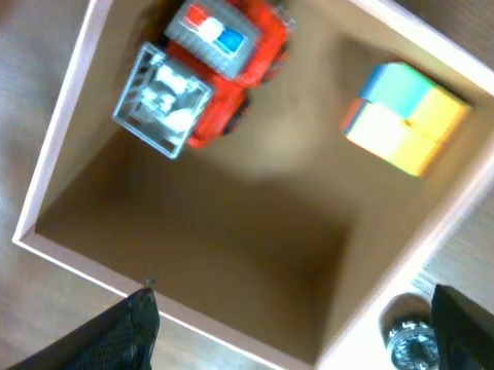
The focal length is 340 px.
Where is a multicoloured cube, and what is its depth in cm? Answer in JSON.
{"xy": [407, 113], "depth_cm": 18.8}
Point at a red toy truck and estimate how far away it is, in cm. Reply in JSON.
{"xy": [184, 101], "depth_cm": 17.1}
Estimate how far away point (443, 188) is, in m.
0.175
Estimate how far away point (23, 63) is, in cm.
23.9
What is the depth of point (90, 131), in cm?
18.1
